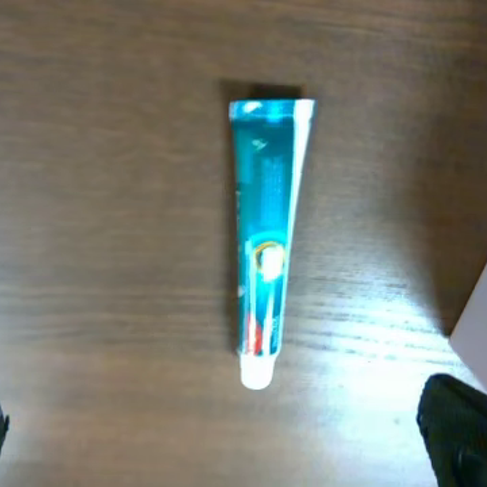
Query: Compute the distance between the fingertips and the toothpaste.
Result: The gap is 11.2 cm.
